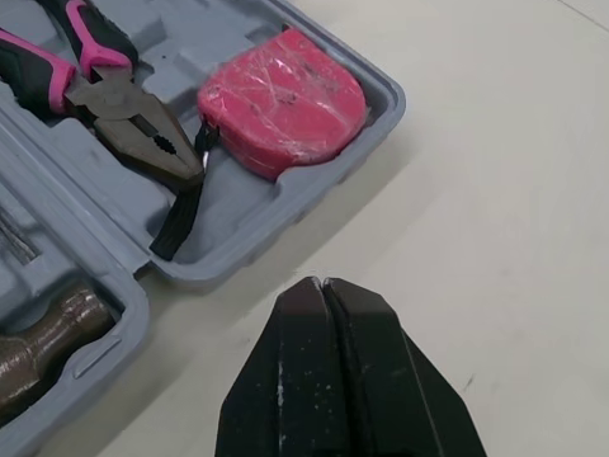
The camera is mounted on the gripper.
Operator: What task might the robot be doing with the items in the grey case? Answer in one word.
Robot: Organizing
Operator: Please compute the straight-line distance between the pink tape measure at (281, 100) and the pliers at (99, 80). No need to be exact.
Robot: Somewhere around 3in.
Operator: How far is pixel (347, 213) away from pixel (174, 79)? No need to be exact.
Robot: Straight line: 3in.
Operator: Along the viewing direction, how far away is the pink tape measure at (281, 100)? No need to be exact.
Robot: 7in.
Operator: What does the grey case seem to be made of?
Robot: Molded plastic
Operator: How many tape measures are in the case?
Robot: Just one
